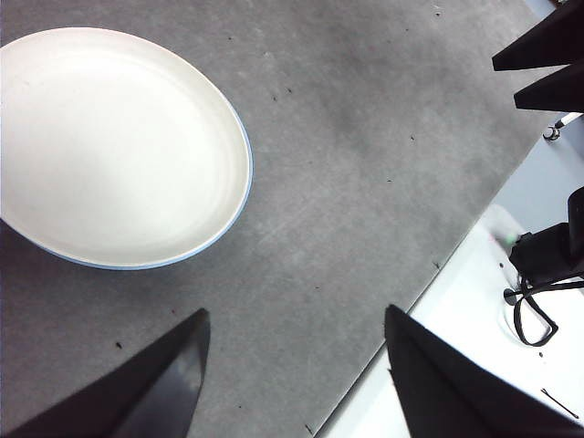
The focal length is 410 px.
**How do the point at (137, 317) and the point at (457, 287) compare, which is closer to the camera?**
the point at (137, 317)

**Checking: how far is the pale floor at (456, 319) from my camera right now?**
0.435 m

**Which is at less depth: the point at (479, 419) or the point at (381, 137)?**
the point at (479, 419)

**How much distance separates the camera from the point at (224, 265)?**
0.349 m

**distance from camera to the point at (345, 170)?**
0.443 m

**Measure the straight-line distance from the pale floor at (456, 319) to the point at (381, 137).**
0.219 m

**Could you estimate how far the point at (414, 265) is from the camera?**
0.437 m

